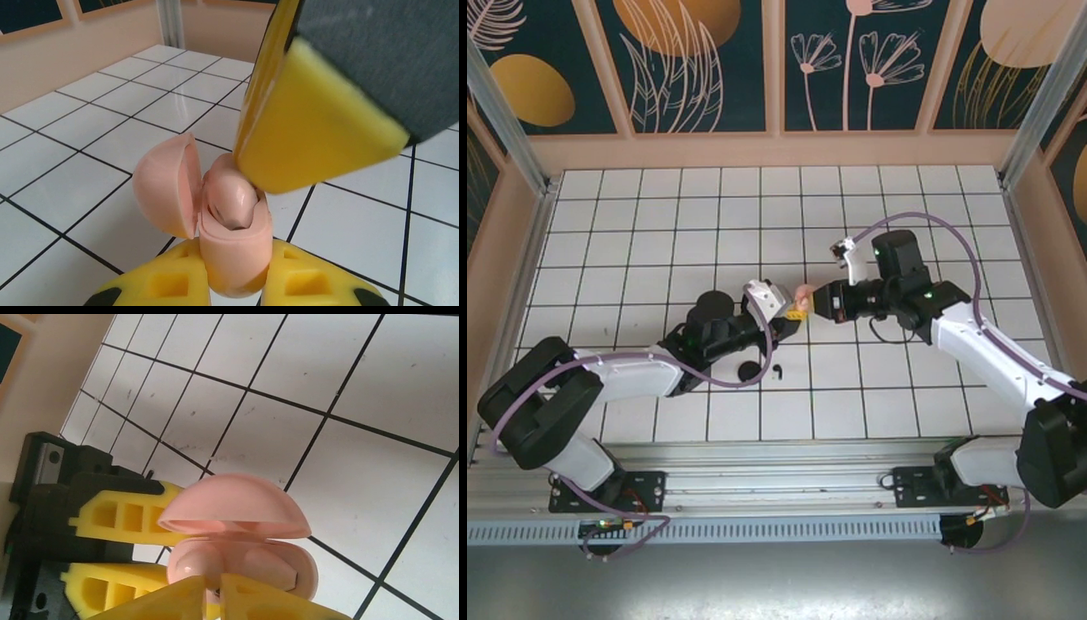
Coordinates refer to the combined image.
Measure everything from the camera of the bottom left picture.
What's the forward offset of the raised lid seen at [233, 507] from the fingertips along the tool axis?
0.8 cm
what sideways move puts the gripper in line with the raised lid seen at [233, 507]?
right 0.6 cm
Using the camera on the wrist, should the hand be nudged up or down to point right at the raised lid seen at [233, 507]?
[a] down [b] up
[b] up
